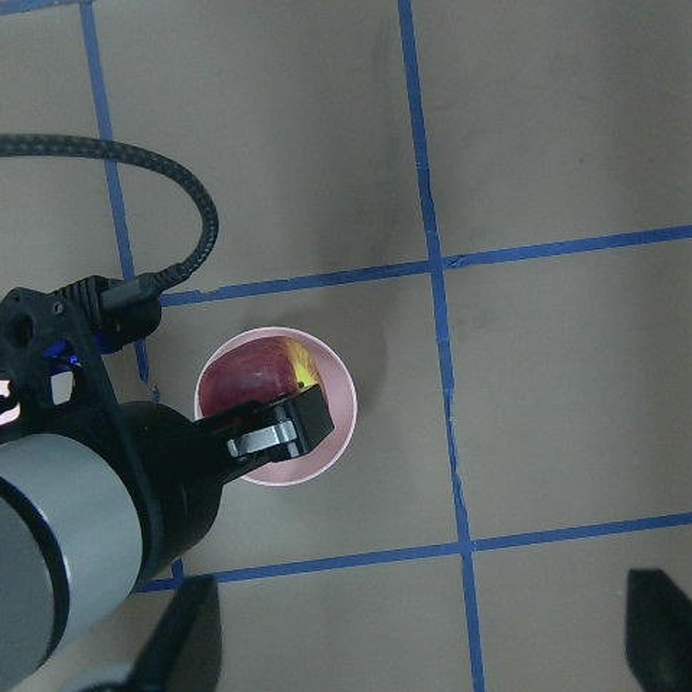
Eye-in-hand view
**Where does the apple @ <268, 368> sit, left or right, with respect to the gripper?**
Left

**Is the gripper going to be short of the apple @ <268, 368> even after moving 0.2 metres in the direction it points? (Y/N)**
Y

